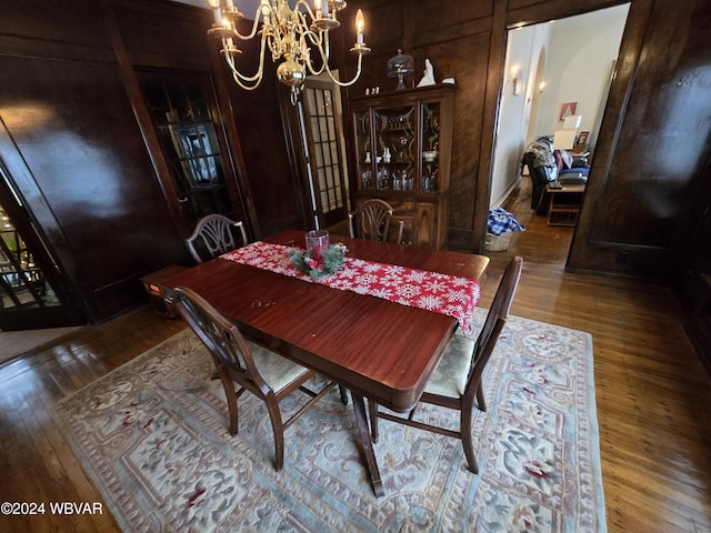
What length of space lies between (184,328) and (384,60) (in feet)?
10.3

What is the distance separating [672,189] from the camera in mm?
2215

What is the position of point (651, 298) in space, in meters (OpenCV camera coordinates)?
(2.38, 0.25, 2.30)

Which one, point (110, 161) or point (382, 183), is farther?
point (382, 183)

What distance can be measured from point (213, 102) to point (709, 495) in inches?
172

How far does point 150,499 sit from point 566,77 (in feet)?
30.2

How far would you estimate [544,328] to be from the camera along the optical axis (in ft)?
6.79

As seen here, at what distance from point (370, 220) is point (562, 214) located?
11.9ft

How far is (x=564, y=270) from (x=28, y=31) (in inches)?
183

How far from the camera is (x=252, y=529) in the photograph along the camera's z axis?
115 centimetres

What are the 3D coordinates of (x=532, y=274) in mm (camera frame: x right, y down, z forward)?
(1720, 81, 2781)

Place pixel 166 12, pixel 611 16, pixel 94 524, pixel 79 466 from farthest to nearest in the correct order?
pixel 611 16 → pixel 166 12 → pixel 79 466 → pixel 94 524

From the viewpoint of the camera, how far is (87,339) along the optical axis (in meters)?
2.37

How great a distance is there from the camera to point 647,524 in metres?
1.07

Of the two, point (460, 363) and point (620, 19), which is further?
point (620, 19)

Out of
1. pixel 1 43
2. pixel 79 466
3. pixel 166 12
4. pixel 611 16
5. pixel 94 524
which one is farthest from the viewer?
pixel 611 16

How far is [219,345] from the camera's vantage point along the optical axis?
4.07ft

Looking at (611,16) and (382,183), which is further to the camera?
(611,16)

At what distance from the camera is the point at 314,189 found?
13.8 feet

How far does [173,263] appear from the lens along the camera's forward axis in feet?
9.70

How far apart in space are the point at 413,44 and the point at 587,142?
20.3 feet

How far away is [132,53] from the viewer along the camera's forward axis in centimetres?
240

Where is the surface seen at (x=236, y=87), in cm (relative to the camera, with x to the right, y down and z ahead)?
(-132, -198, 316)
